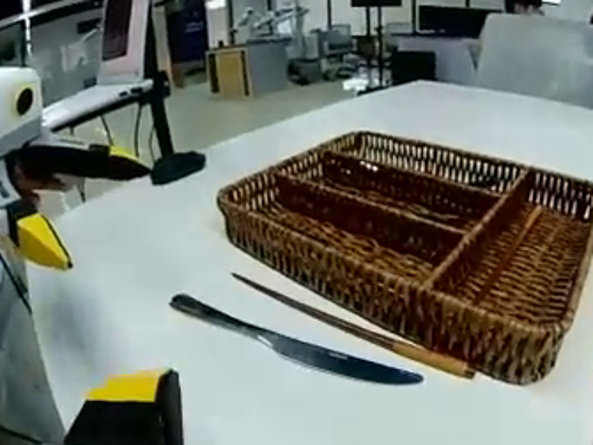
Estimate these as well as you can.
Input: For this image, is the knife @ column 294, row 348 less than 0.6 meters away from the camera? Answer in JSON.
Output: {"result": true}
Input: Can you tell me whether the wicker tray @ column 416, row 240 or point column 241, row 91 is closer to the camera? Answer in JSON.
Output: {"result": "wicker tray @ column 416, row 240"}
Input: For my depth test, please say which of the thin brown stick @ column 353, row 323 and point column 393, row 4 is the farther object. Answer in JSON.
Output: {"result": "point column 393, row 4"}
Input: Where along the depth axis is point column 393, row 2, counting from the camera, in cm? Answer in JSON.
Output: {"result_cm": 360.1}
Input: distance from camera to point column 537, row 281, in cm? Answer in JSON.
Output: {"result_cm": 27.3}
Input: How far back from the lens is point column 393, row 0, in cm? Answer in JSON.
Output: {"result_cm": 359.6}
